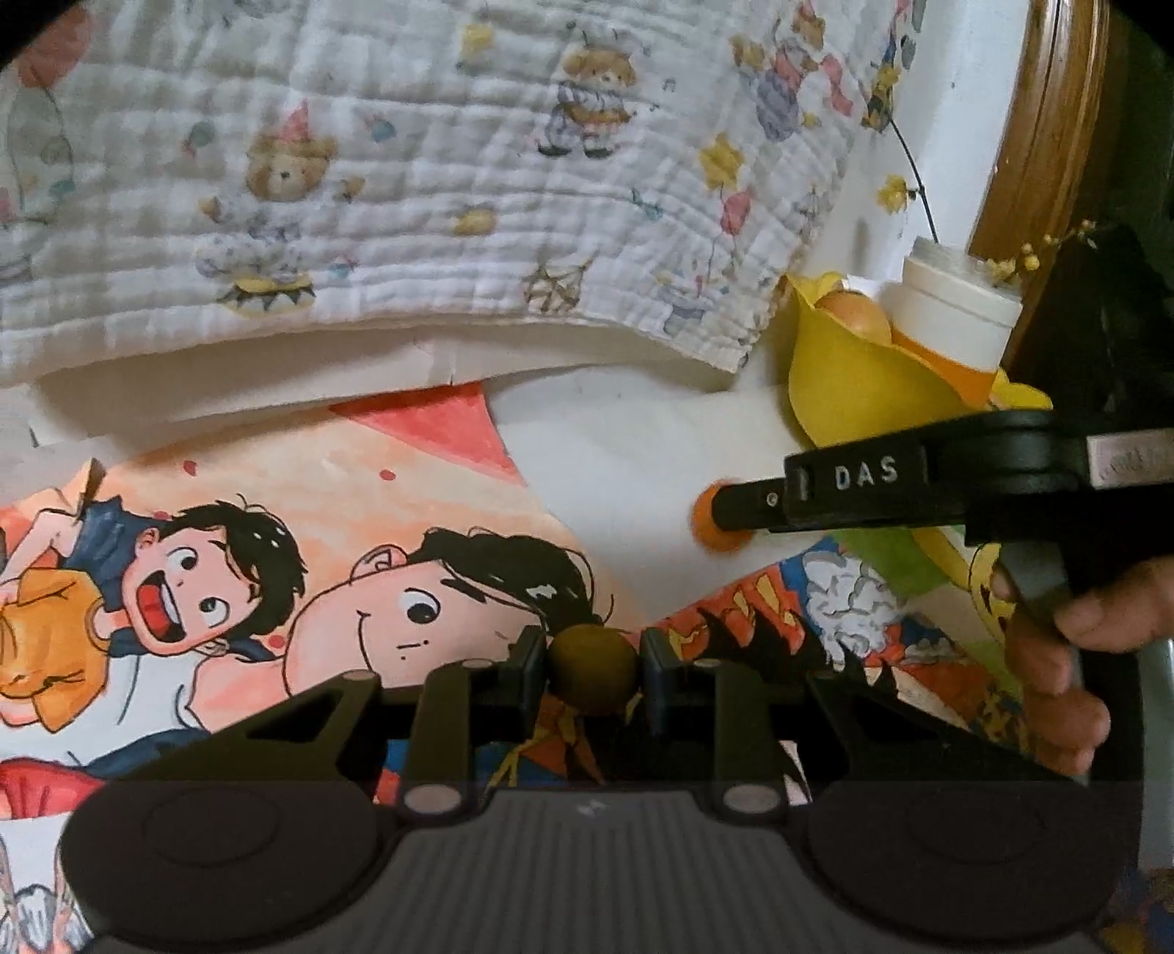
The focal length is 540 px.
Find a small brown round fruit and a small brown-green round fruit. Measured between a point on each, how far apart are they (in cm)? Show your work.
Small brown round fruit: pixel (853, 310), depth ≈ 29.3 cm
Small brown-green round fruit: pixel (593, 664), depth ≈ 13.6 cm
Difference across the image ≈ 22.9 cm
Depth difference = 29.3 − 13.6 = 15.7 cm
Straight-line distance = √(difference across the image² + depth difference²) = √(22.9² + 15.7²) = 27.8 cm
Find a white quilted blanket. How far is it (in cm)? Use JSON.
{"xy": [213, 170], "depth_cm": 11.7}
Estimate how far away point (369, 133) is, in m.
0.15
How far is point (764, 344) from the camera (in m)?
0.37
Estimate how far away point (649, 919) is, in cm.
3.9
